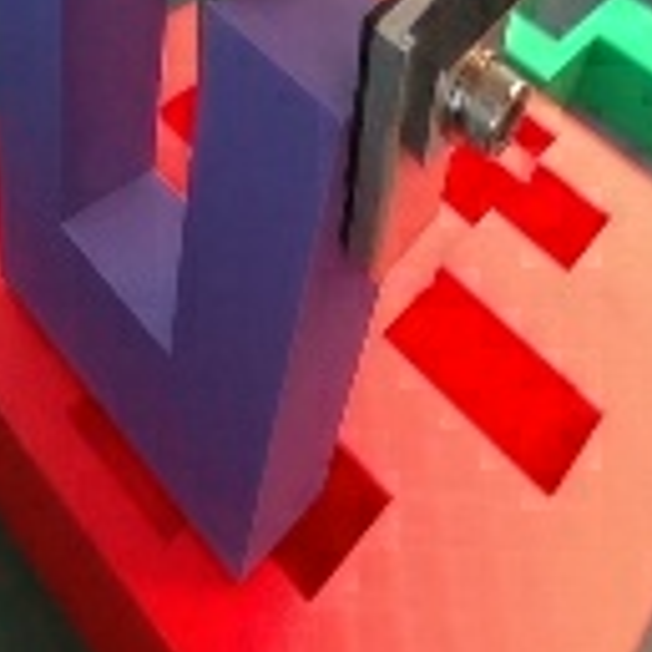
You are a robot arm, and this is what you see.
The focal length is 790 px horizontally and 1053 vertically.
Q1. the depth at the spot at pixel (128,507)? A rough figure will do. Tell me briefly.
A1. Approximately 20 cm.

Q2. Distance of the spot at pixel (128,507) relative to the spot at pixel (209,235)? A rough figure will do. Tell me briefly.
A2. Approximately 7 cm.

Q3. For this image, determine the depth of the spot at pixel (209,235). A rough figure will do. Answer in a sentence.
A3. I'd say 15 cm.

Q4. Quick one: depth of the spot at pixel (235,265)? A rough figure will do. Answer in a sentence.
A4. It's roughly 15 cm from the lens.

